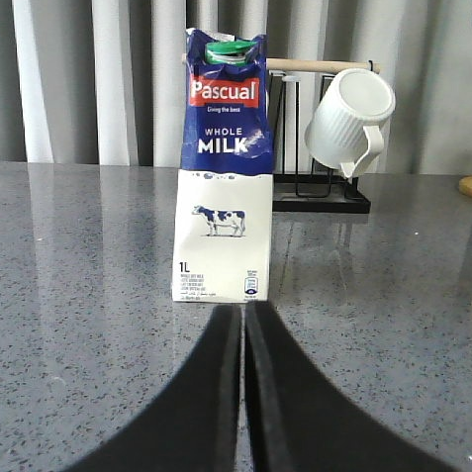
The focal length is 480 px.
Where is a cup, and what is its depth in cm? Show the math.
Pixel: (357, 103)
Edge pixels: (329, 167), (378, 75)
Apparent size = √((378 - 329)² + (167 - 75)²) = 104 px
Physical size ≈ 12.0 cm
Distance = focal length × physical size / apparent size = 480 × 12.0 / 104 = 55.4 cm
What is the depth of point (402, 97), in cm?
78.8
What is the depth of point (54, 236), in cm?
48.9
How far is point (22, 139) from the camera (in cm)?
76.7
